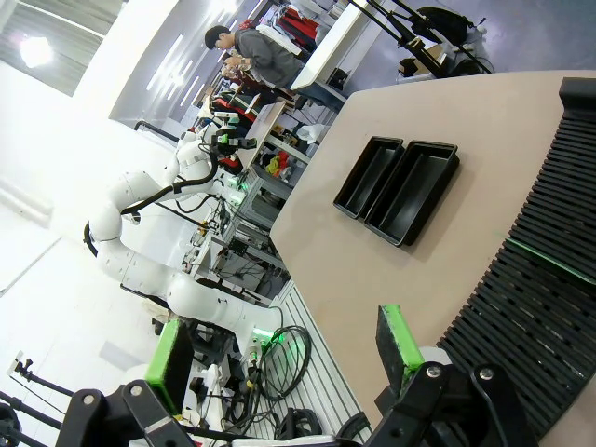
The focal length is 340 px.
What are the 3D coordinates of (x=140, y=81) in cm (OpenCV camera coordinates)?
(-217.7, -204.5, 395.7)

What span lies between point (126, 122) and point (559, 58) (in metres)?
5.096

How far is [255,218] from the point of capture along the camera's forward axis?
276.2 cm

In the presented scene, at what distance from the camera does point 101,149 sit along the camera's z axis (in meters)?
3.641

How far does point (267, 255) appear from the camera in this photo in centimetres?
296.2

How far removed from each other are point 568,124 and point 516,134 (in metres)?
0.106

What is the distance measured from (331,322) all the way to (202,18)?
571.4cm

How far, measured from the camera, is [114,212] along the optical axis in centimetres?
95.4

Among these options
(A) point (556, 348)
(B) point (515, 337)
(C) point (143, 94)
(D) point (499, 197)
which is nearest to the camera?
(A) point (556, 348)

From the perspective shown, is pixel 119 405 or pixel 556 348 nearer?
pixel 119 405

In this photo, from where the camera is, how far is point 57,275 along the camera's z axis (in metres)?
3.184

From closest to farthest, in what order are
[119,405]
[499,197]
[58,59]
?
[119,405] → [499,197] → [58,59]

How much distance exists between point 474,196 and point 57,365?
3217 millimetres

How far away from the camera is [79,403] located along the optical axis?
76 mm

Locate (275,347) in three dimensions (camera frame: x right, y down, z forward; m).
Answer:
(-0.078, 0.379, 1.049)

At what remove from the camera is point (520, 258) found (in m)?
0.316

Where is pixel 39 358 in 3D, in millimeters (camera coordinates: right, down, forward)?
(-2259, 1108, 2161)

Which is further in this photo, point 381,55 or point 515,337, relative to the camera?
point 381,55

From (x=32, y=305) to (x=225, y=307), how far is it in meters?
2.927

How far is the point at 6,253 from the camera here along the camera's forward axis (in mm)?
2806

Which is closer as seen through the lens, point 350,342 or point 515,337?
point 515,337

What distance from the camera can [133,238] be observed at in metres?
2.831

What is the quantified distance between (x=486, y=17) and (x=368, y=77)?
166.8 cm
